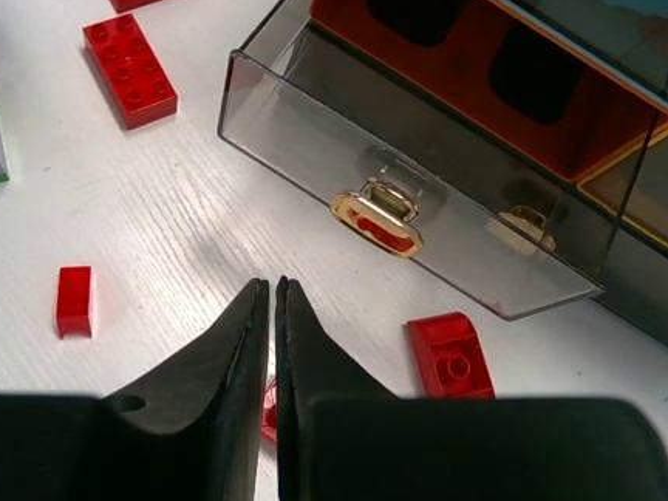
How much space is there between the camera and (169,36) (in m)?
0.377

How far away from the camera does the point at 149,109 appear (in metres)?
0.340

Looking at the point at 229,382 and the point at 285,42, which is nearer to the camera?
the point at 229,382

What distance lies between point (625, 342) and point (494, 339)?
0.092 meters

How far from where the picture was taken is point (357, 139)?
222 mm

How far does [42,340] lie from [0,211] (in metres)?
0.076

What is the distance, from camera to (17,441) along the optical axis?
0.032 metres

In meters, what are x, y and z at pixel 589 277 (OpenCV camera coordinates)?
(0.092, 0.010, 0.225)

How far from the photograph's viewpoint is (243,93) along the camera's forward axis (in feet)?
0.756

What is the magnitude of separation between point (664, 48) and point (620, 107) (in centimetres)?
6.6

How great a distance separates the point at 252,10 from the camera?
399 mm

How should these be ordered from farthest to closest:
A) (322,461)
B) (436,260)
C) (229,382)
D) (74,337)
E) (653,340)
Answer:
(653,340), (74,337), (436,260), (229,382), (322,461)

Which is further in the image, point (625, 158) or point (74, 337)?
point (74, 337)

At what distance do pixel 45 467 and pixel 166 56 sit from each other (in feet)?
1.237

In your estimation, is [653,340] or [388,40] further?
[653,340]

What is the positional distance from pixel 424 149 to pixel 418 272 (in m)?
0.077

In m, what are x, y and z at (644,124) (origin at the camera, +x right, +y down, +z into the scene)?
(0.134, -0.055, 0.267)

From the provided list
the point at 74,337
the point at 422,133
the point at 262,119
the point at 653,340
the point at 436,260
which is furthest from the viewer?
the point at 653,340

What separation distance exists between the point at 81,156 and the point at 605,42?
0.892ft

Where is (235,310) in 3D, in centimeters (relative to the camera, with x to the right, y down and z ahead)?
(-1.9, 1.1, 11.7)

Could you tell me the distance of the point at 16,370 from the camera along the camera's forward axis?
296 mm

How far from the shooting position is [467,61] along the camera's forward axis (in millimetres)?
319

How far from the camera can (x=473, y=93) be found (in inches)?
12.41
